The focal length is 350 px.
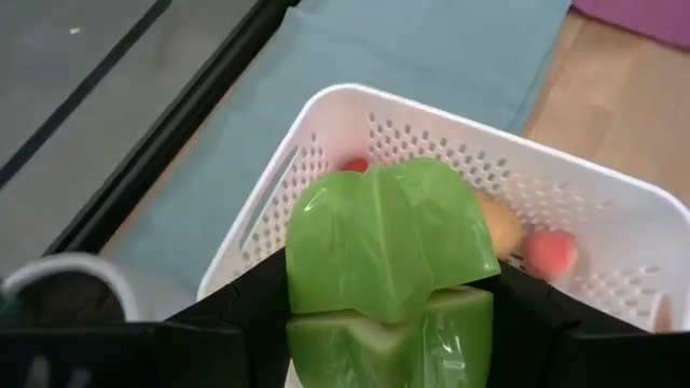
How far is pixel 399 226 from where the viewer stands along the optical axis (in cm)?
7.5

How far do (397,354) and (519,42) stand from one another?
0.308m

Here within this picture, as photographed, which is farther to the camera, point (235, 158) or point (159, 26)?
point (159, 26)

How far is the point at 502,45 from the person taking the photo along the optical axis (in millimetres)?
294

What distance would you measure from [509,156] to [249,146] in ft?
0.618

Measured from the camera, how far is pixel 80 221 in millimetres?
256

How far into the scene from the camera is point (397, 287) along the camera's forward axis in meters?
0.070

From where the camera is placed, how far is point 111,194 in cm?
26.0

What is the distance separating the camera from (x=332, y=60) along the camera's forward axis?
0.991 ft

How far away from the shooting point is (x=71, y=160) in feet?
4.171

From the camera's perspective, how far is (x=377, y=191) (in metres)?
0.077

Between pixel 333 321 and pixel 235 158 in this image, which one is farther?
pixel 235 158

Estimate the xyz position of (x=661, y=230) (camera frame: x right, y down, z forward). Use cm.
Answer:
(14.8, 1.5, 16.3)

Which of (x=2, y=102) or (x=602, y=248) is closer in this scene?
(x=602, y=248)

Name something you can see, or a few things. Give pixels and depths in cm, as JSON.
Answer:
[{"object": "white basket", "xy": [604, 205], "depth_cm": 18.0}, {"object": "green bell pepper", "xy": [385, 259], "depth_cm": 7.2}]

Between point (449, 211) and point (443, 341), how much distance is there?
0.028 metres

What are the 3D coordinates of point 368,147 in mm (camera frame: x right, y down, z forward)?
(13, -34, 235)

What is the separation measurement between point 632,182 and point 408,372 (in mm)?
153
